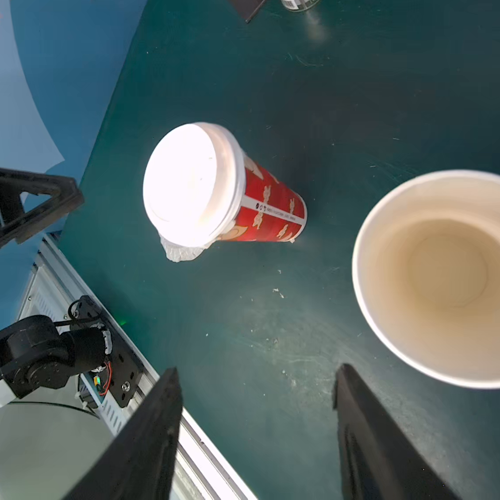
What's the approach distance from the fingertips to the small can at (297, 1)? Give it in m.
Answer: around 0.403 m
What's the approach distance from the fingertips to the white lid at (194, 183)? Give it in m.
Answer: around 0.139 m
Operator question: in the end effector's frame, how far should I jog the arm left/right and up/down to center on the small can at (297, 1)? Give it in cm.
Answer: right 5.6 cm, then up 15.2 cm
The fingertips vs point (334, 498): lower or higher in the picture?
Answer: higher
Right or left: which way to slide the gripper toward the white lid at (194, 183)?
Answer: left
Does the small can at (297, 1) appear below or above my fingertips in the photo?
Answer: above
